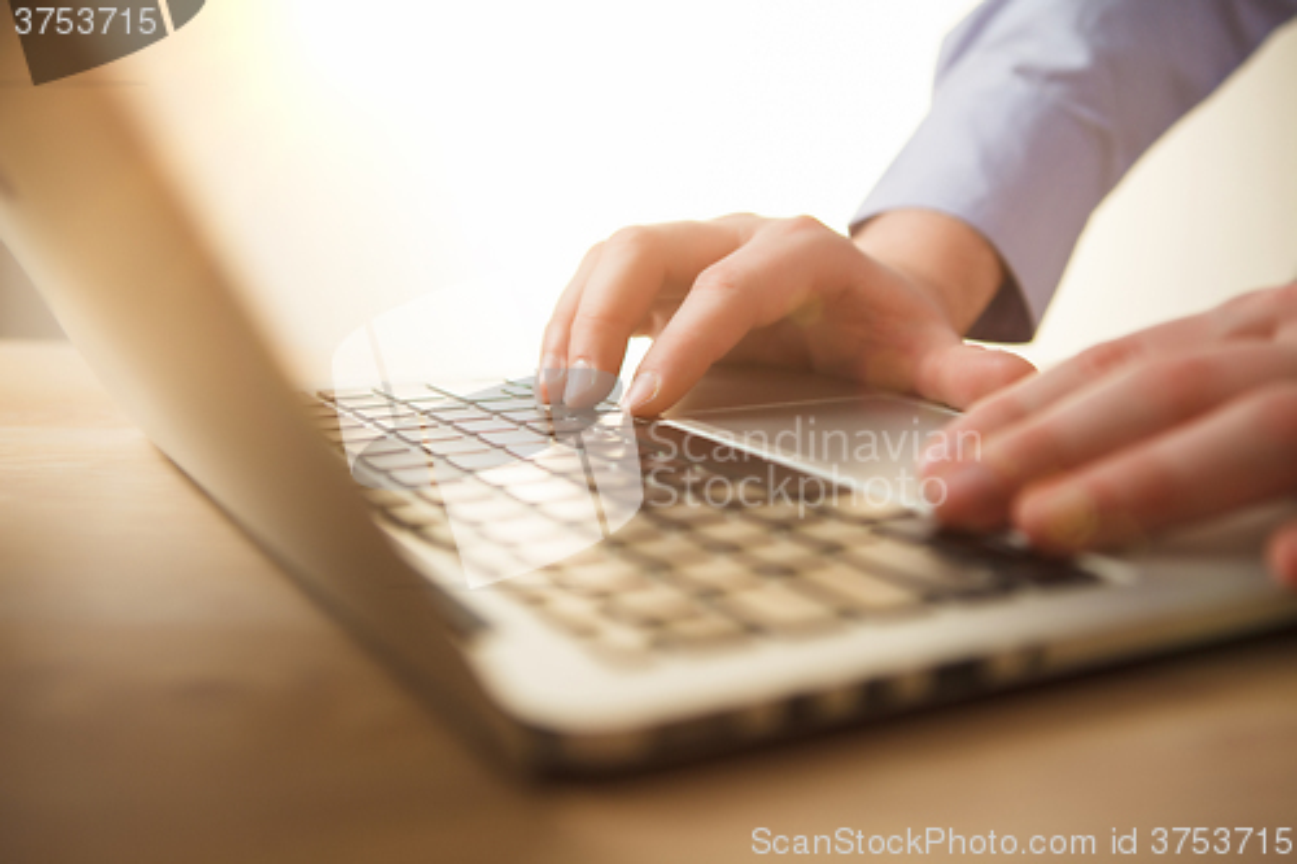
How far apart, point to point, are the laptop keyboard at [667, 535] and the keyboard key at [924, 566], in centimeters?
5.9 centimeters
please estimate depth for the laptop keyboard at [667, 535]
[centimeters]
27.3 centimeters
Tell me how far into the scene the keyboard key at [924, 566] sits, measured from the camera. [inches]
10.0 inches
